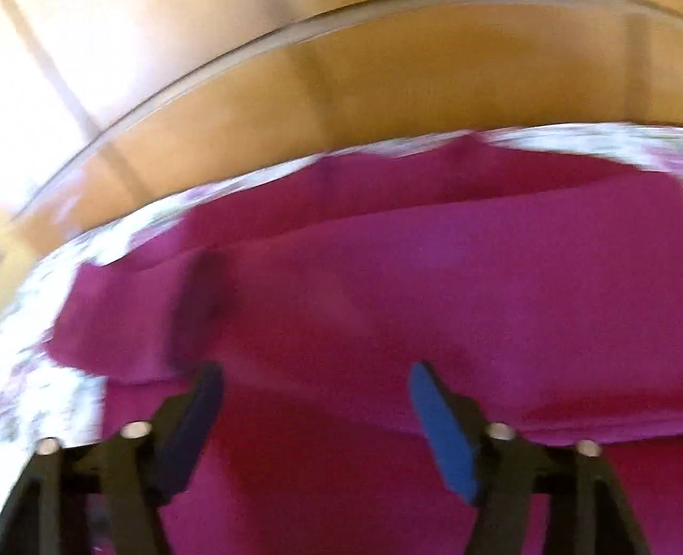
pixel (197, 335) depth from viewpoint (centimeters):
18.1
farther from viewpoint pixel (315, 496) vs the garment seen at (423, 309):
garment seen at (423, 309)
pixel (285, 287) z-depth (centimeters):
18.0
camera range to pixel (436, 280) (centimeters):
15.2
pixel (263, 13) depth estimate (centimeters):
24.9
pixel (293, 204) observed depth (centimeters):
23.0
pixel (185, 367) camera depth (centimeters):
17.4
